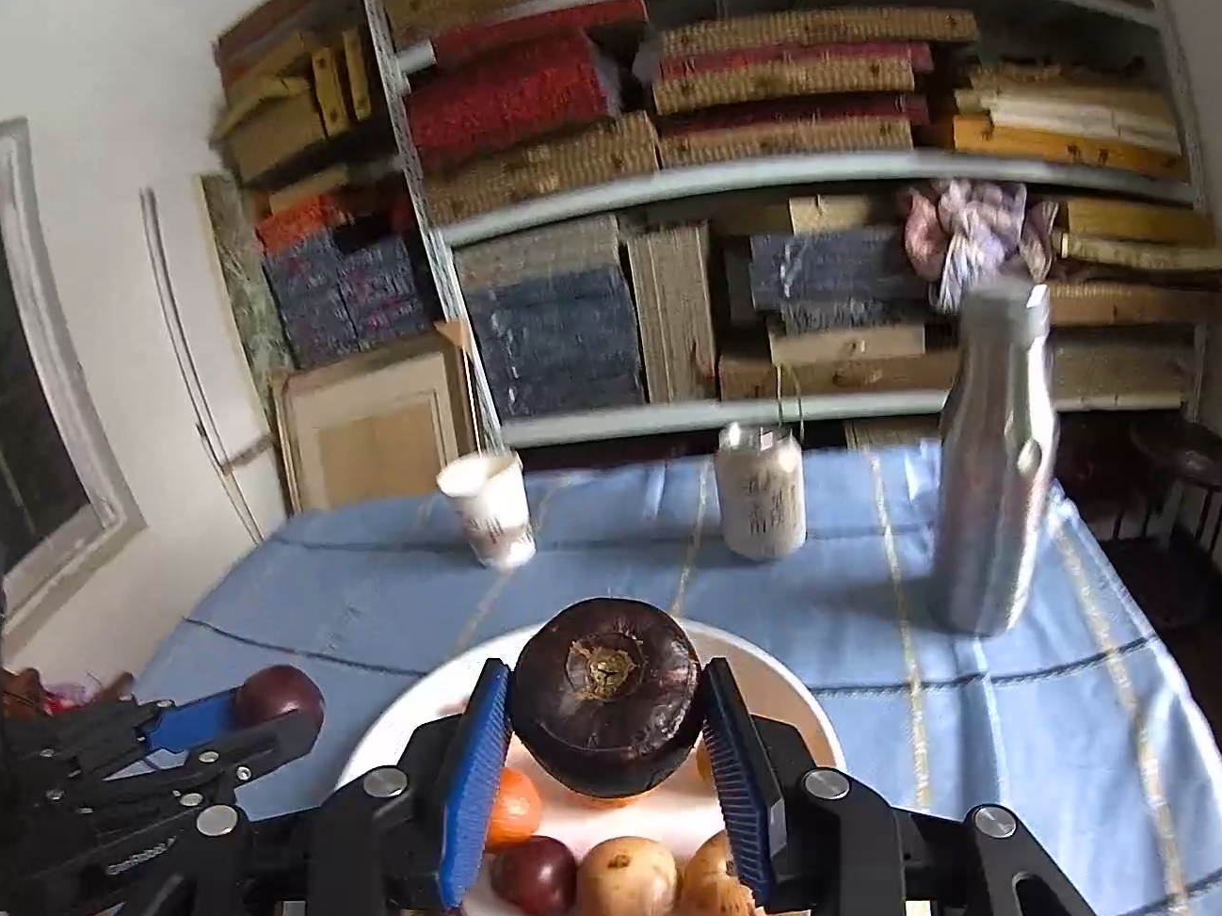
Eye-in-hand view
Question: A scanner reads this picture one horizontal line at a time, beginning with the top line. Which of the rough dark brown fruit @ (607, 716) or the paper cup does it reach first?
A: the rough dark brown fruit
B: the paper cup
Answer: B

Question: In standard image coordinates, where y grows downward, which of the paper cup or the rough dark brown fruit @ (607, 716) has the smaller y value?
A: the rough dark brown fruit
B: the paper cup
Answer: B

Question: When rendering a z-buffer whose values increase with distance from the camera, which has the smaller value, the rough dark brown fruit @ (607, 716) or the paper cup?
A: the rough dark brown fruit
B: the paper cup
Answer: A

